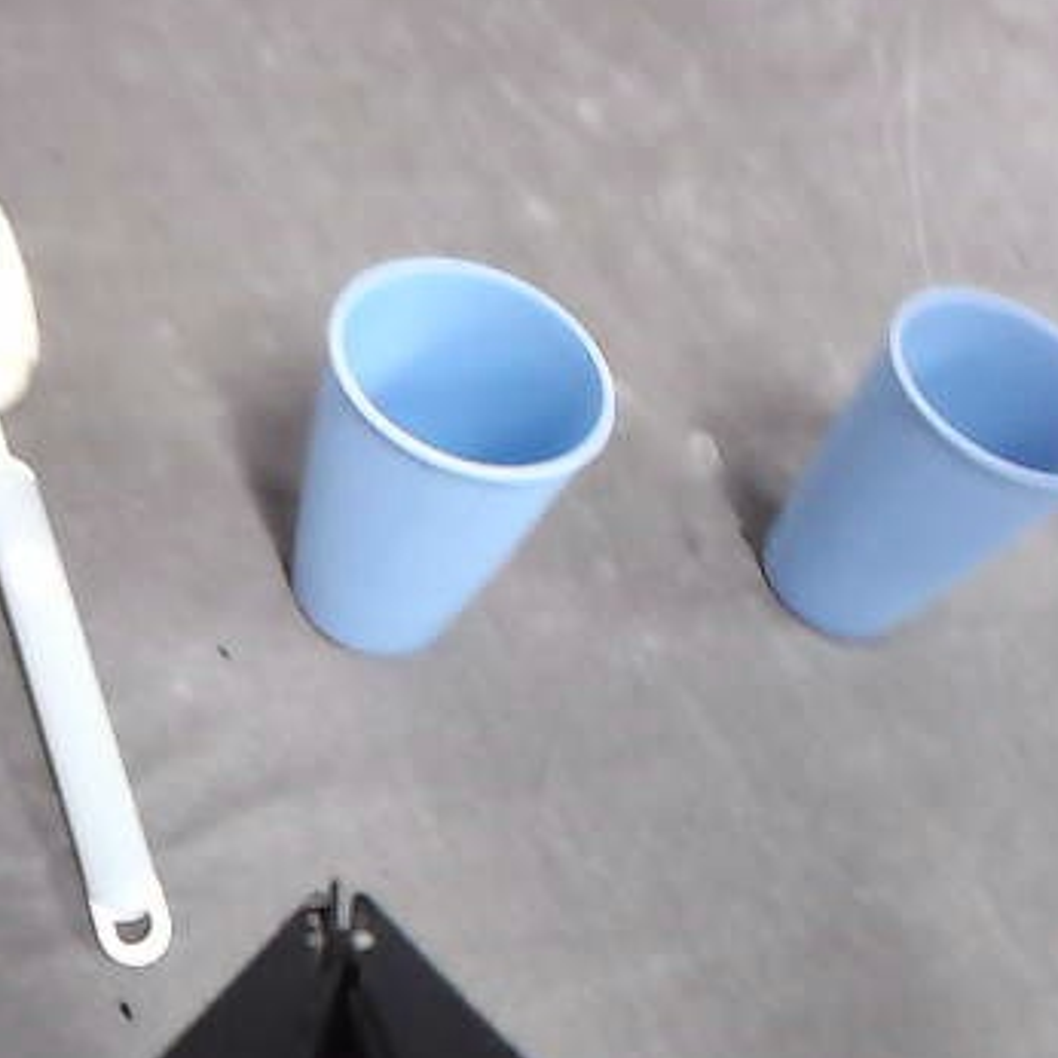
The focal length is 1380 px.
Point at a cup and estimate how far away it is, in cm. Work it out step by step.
Pixel: (469, 392)
Endpoints: (423, 646), (488, 266)
Apparent span = √((488 - 423)² + (646 - 266)²) = 386 px
True span ≈ 11.9 cm
Depth = focal length · true span / apparent span = 1380 · 11.9 / 386 = 42.5 cm
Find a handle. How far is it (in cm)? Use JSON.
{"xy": [120, 882], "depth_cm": 38.1}
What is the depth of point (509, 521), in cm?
38.9
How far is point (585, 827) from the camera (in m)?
0.440
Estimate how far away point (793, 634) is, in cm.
50.9
